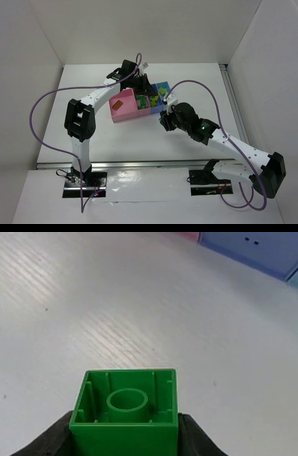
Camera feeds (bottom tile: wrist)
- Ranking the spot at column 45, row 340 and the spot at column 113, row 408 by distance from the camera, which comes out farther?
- The spot at column 45, row 340 lies farther out.
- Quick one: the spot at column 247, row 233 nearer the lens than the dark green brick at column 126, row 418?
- no
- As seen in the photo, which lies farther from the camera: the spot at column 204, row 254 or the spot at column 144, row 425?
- It would be the spot at column 204, row 254.
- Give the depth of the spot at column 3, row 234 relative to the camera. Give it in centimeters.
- Around 34.1 centimeters.
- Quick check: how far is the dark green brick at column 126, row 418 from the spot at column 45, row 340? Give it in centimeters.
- They're about 20.9 centimeters apart.
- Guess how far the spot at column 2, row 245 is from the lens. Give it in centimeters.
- 34.0 centimeters from the camera.
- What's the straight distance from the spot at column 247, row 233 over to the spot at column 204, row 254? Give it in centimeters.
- Close to 5.3 centimeters.
